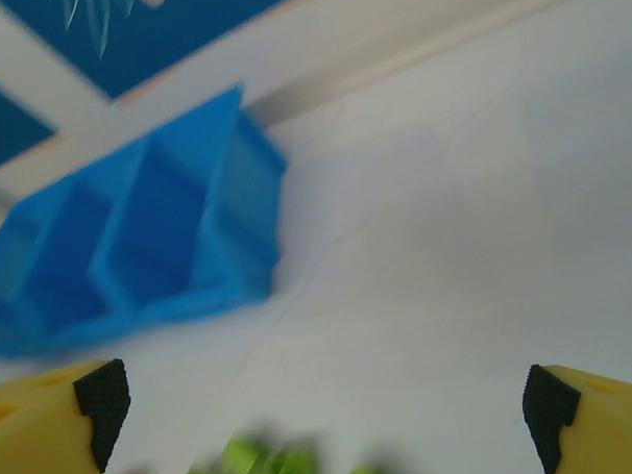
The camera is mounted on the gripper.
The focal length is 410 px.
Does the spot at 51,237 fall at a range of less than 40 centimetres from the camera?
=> no
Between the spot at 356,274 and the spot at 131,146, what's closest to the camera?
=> The closer one is the spot at 356,274.
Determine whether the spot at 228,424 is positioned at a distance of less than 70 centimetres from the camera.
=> yes
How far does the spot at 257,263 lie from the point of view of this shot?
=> 41.2 centimetres from the camera.
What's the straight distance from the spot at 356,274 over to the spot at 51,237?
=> Around 41.0 centimetres.
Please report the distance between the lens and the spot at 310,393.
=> It's roughly 34.4 centimetres from the lens.
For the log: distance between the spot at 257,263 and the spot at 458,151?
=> About 22.5 centimetres, straight-line.
